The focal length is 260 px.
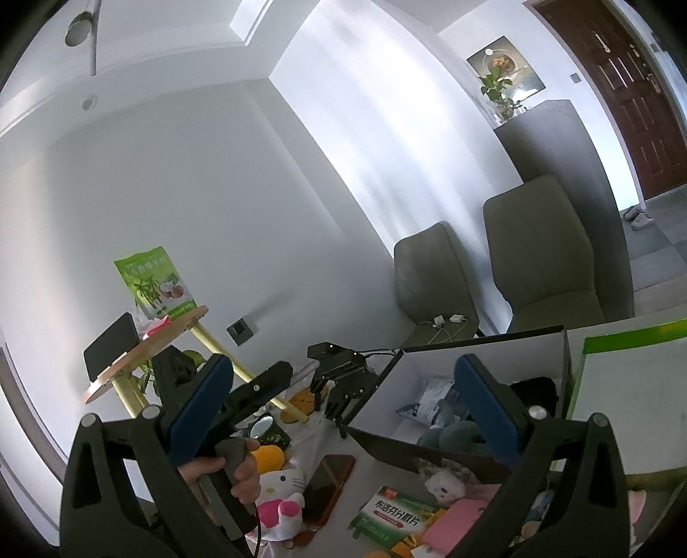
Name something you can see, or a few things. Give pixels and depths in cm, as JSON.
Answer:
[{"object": "white-pink cat toy", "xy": [279, 498], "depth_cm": 32.7}]

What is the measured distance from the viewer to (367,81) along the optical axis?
1.073 meters

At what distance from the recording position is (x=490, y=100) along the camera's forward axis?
876 millimetres

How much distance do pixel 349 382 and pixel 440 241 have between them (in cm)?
90.3

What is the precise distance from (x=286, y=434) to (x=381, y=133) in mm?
1344

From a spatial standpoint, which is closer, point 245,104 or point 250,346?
point 250,346

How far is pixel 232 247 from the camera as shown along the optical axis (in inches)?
40.17

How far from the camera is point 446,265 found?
120.9 centimetres

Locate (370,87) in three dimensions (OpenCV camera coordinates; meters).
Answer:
(0.138, -0.980, 1.083)

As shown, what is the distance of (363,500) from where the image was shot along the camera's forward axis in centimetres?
31.2

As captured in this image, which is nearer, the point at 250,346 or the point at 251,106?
the point at 250,346

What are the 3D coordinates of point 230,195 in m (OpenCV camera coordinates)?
(-0.507, -0.370, 1.061)

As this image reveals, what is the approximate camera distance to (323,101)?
126.2cm

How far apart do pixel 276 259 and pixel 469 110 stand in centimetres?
109.9

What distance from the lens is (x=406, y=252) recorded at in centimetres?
136.2

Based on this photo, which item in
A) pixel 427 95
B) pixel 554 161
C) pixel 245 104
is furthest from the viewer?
pixel 245 104

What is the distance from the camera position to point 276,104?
52.34 inches

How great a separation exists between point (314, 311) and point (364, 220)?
0.600 metres
